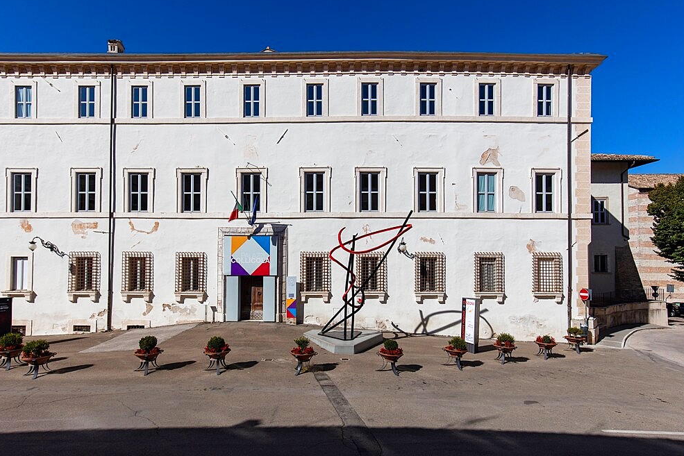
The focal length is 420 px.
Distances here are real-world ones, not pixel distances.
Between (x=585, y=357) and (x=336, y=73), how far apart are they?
662 inches

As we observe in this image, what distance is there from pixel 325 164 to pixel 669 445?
630 inches

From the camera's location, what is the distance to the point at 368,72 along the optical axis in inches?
809

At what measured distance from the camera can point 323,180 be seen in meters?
20.4

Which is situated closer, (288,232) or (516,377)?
(516,377)

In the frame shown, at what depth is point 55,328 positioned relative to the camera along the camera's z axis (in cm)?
2007

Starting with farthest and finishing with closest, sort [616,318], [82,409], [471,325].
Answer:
1. [616,318]
2. [471,325]
3. [82,409]

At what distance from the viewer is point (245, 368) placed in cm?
1298

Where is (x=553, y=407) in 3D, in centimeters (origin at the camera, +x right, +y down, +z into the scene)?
(515, 437, 1017)

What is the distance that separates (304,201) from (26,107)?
14.7 m

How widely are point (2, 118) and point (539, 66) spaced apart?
26.7m

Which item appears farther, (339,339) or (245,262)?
(245,262)

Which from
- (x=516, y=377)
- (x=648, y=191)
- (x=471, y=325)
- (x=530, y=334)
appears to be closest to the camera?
(x=516, y=377)

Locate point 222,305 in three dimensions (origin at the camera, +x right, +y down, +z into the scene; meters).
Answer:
(-5.78, 3.73, 20.12)

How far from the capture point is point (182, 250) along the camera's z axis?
20.2 metres

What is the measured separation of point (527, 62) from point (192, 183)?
17.5 metres

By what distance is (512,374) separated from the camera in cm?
1344

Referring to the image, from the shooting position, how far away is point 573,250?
66.8 ft

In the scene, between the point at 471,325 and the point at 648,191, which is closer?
the point at 471,325

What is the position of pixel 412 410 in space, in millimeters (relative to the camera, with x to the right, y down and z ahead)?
(1609, 4195, 9573)

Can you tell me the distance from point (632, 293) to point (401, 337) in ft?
77.7

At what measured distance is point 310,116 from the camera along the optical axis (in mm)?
20493

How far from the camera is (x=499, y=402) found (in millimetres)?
10400
